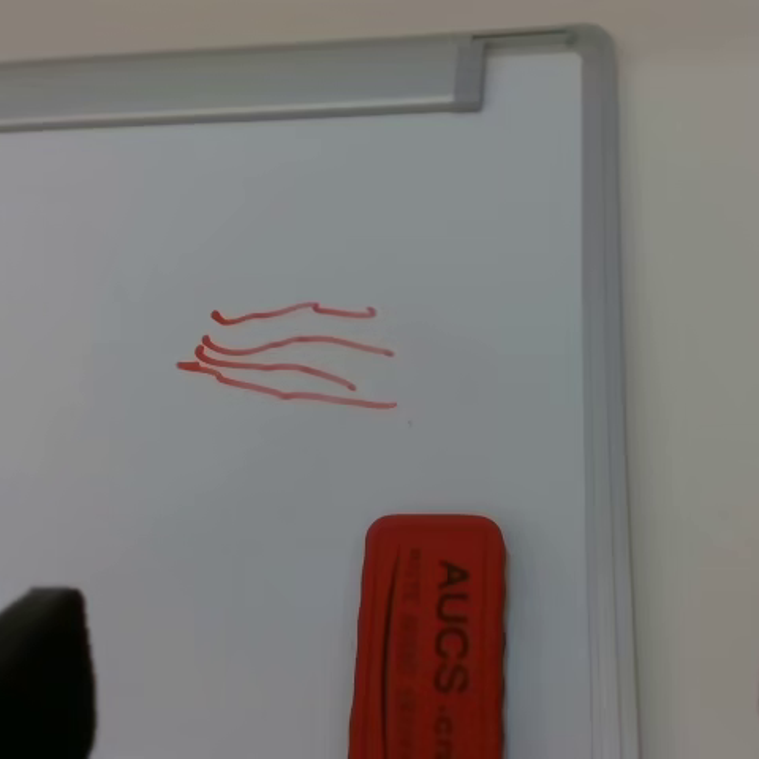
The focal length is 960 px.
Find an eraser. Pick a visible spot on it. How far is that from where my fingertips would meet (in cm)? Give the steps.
Where the fingertips would meet: pixel (420, 622), depth ≈ 12.0 cm
Eraser: pixel (430, 631), depth ≈ 38.1 cm
Forward = object depth - fingertip depth = 38.1 - 12.0 = 26.1 cm
Right of the fingertips ≈ 0.9 cm
Down from the fingertips ≈ 6.9 cm
Distance = sqrt(forward^2 + right^2 + down^2) = sqrt(26.1^2 + 0.9^2 + 6.9^2) = 27.0 cm
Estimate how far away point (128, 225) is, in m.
0.51
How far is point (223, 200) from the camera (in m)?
0.51
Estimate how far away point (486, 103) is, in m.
0.52
